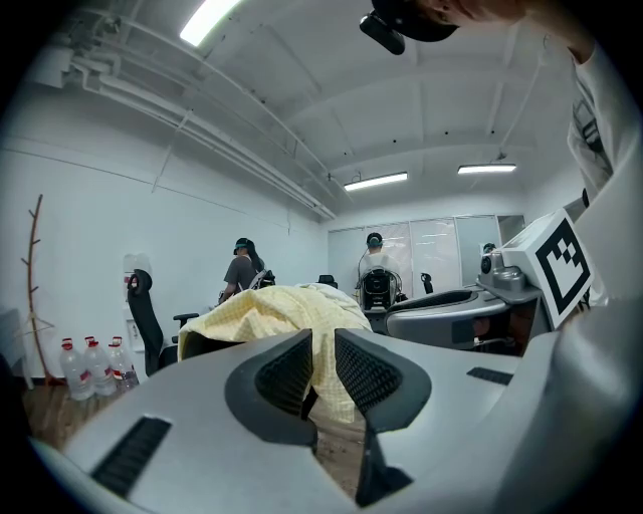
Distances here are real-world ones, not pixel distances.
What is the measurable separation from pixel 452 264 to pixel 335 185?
3375mm

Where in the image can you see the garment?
(266, 311)

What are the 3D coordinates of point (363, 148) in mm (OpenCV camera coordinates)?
(836, -2222, 2669)

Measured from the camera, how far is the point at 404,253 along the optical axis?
3.221 meters

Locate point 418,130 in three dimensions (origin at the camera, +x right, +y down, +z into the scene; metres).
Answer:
(1.731, -2.283, 1.986)

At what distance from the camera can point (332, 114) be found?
6.430ft

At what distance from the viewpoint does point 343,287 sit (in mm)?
3815

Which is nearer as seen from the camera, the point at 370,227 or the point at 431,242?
the point at 431,242

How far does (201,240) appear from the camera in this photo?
5.297ft

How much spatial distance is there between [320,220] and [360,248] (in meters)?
1.502

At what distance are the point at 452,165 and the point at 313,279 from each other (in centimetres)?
437.5

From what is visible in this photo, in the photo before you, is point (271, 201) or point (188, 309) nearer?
point (188, 309)

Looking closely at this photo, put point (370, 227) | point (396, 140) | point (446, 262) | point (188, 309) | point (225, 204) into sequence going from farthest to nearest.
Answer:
point (370, 227), point (446, 262), point (396, 140), point (225, 204), point (188, 309)

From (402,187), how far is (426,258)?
1830 mm

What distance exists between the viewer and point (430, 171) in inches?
115.33

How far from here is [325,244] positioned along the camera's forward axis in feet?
13.994

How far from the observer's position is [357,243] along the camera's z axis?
12.362 ft

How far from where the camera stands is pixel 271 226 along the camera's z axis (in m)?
2.727
